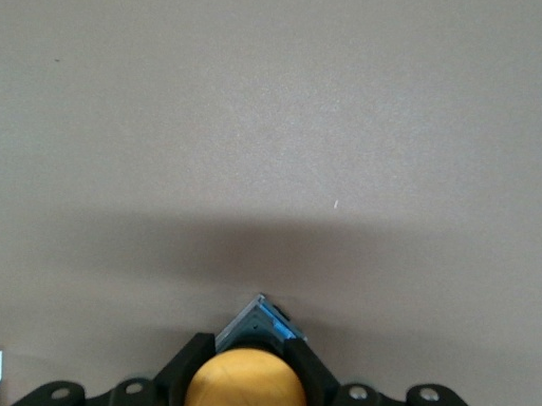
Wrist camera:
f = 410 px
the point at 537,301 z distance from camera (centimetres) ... 19.2
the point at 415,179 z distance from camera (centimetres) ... 19.4
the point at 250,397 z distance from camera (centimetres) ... 12.1
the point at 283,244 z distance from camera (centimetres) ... 19.8
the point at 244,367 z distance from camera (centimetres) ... 12.5
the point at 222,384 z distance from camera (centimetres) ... 12.3
